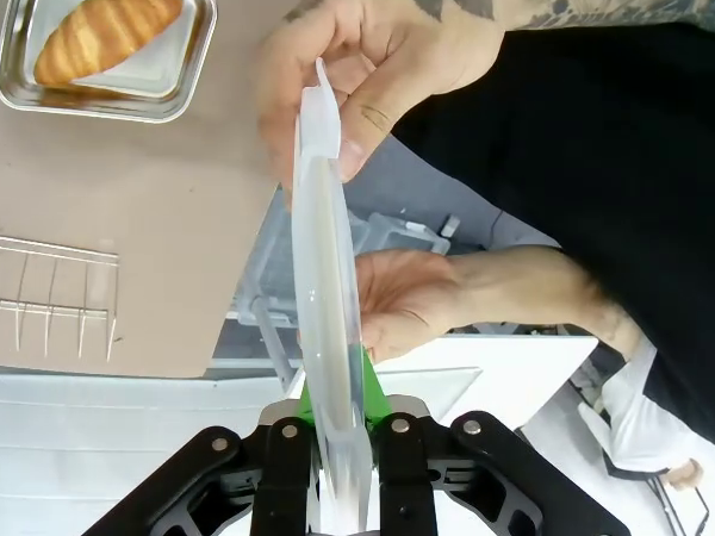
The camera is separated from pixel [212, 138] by 41 cm.
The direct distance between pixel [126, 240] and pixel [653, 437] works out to 219 cm.
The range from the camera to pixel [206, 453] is 10 cm.
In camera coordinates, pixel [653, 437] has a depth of 160 cm.
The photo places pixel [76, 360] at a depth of 49 cm.
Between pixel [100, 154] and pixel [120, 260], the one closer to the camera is pixel [100, 154].
